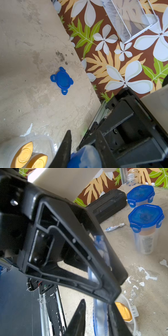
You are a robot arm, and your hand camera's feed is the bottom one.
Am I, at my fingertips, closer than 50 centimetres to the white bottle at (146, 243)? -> yes
